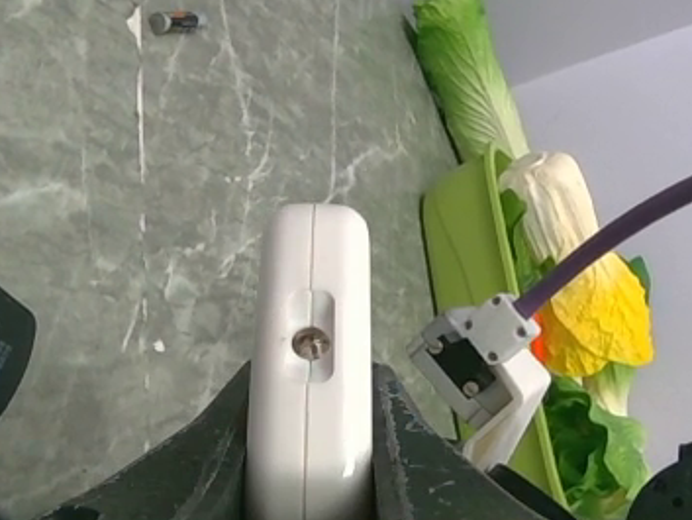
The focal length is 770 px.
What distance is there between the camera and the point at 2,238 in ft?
0.901

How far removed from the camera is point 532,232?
64.7 cm

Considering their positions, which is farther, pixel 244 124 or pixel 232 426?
pixel 244 124

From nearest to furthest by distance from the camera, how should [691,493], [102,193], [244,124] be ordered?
1. [691,493]
2. [102,193]
3. [244,124]

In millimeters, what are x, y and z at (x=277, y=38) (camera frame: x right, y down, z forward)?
(-47, -151, 530)

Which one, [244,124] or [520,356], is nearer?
[520,356]

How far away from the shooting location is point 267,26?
0.519 meters

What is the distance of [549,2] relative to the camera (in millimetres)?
874

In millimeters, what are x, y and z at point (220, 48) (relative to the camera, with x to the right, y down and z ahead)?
(-74, -124, 456)

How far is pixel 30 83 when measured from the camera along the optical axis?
30.8cm

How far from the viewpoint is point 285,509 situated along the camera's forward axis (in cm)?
7.9

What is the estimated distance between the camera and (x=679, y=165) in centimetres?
87.7

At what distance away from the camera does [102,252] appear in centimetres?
31.9

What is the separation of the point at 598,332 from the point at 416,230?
18.0 cm

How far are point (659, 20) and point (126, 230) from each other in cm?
78.7

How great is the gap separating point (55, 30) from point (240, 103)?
0.463ft

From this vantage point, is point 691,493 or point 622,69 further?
point 622,69

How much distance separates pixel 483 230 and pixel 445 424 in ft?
0.543

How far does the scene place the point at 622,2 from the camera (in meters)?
0.882

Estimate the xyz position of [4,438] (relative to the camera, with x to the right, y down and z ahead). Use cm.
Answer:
(-11.3, 5.9, 25.3)

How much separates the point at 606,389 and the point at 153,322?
0.560 metres

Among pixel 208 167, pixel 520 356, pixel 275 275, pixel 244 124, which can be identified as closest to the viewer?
pixel 275 275
